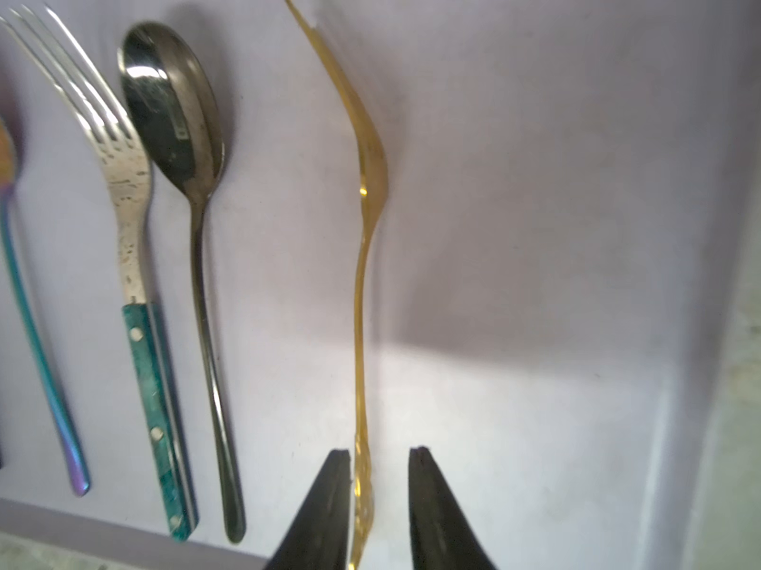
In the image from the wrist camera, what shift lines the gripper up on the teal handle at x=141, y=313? Move the gripper 4.2 inches left and 0.6 inches up.
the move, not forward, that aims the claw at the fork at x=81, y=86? Adjust 5.1 inches left and 3.8 inches up.
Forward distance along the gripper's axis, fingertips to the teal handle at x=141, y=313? Close to 2.2 inches.
